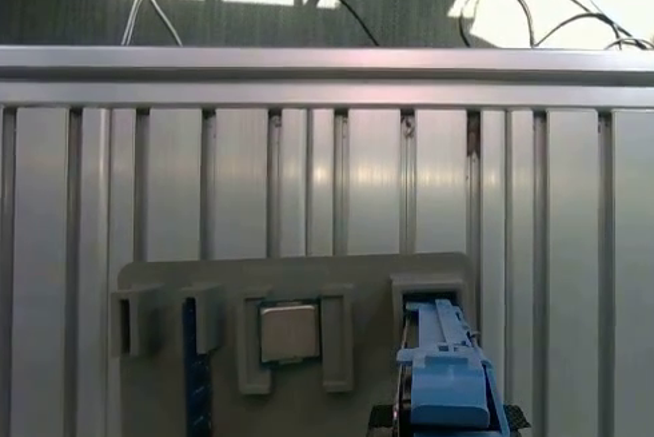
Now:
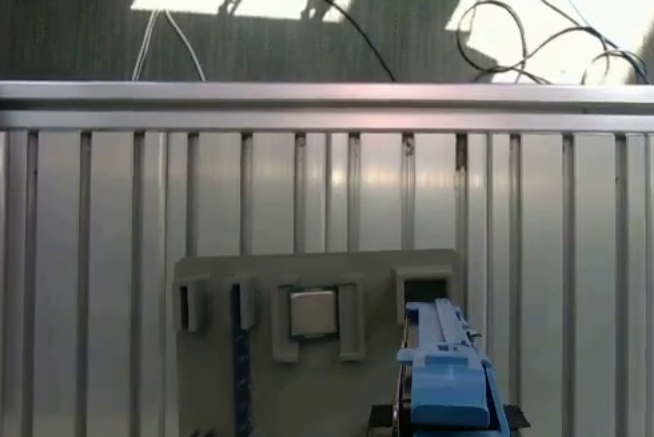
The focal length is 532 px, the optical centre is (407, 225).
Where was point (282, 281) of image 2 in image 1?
[250, 293]
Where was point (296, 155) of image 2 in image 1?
[270, 138]
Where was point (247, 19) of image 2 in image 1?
[237, 5]
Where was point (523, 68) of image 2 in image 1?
hidden
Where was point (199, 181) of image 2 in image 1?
[150, 169]
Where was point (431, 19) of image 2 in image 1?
[433, 5]
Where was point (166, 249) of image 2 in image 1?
[109, 253]
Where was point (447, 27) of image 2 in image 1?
[450, 13]
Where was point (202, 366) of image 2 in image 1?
[151, 399]
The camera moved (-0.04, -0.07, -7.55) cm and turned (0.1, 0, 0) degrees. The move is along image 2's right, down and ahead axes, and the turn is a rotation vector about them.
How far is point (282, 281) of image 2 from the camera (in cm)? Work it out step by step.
Match in image 1: (250, 293)
Lens distortion: small
With the camera's turn undone = (250, 293) rotated by (-0.1, 0, 0) degrees = (250, 294)
Disparity in x = 250 − 282 = -32 px
Pixels from centre = 250 − 407 = -157 px
Depth = (focal length × move right − pixels from centre × move ahead) ÷ disparity = (532 × (-0.04) − (-157) × (-7.55)) ÷ (-32) = (-21.28 − 1185.35) ÷ (-32) = -1206.63 ÷ (-32) = 37.7 cm
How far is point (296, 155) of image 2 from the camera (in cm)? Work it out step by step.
Match in image 1: (270, 138)
Lens distortion: small
With the camera's turn undone = (270, 138) rotated by (-0.1, 0, 0) degrees = (270, 139)
Disparity in x = 270 − 296 = -26 px
Pixels from centre = 270 − 407 = -137 px
Depth = (focal length × move right − pixels from centre × move ahead) ÷ disparity = (532 × (-0.04) − (-137) × (-7.55)) ÷ (-26) = (-21.28 − 1034.35) ÷ (-26) = -1055.63 ÷ (-26) = 40.6 cm
